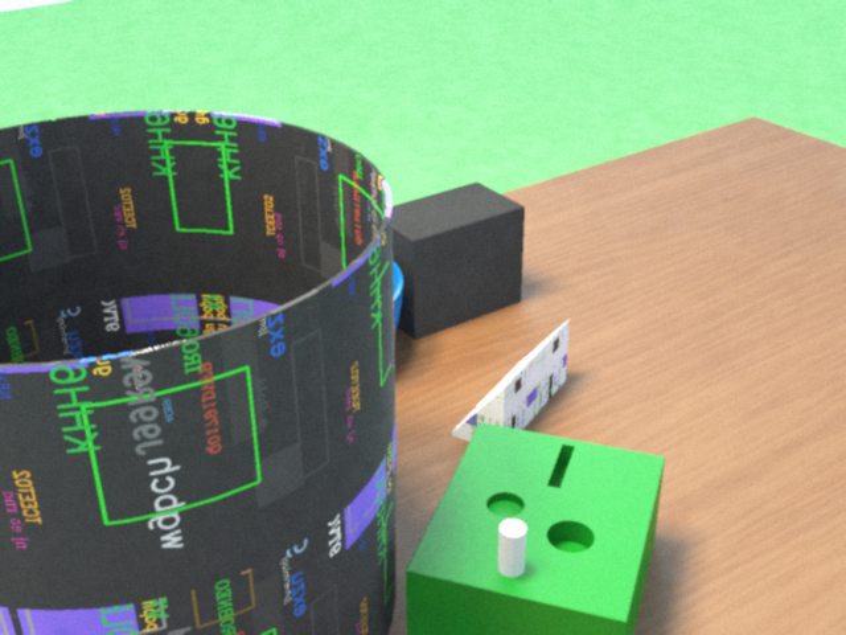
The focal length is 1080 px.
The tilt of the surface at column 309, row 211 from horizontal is 90 deg.
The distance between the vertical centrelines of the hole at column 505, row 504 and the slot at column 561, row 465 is 43 millimetres.
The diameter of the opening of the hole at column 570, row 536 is 22 millimetres.
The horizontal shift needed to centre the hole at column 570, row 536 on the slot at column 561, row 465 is 53 millimetres.
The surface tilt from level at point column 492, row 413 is 90 deg.
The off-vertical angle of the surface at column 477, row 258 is 0 deg.
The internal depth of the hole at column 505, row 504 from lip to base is 5 millimetres.
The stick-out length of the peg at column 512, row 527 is 23 millimetres.
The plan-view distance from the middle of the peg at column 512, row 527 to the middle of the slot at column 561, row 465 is 80 millimetres.
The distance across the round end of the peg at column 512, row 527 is 12 millimetres.
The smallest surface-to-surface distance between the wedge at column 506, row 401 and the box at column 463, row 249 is 66 millimetres.
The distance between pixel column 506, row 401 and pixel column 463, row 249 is 154 millimetres.
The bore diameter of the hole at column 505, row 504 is 18 millimetres.
